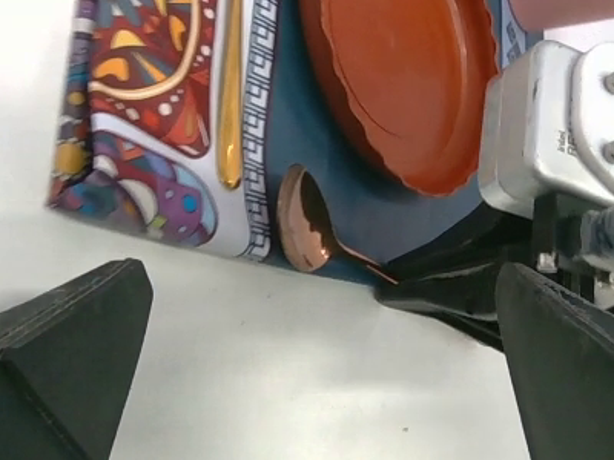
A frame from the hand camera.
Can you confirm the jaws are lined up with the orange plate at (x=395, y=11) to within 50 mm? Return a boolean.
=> false
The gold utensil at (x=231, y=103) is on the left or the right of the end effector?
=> left
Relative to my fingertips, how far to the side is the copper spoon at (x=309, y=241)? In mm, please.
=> 8 mm left
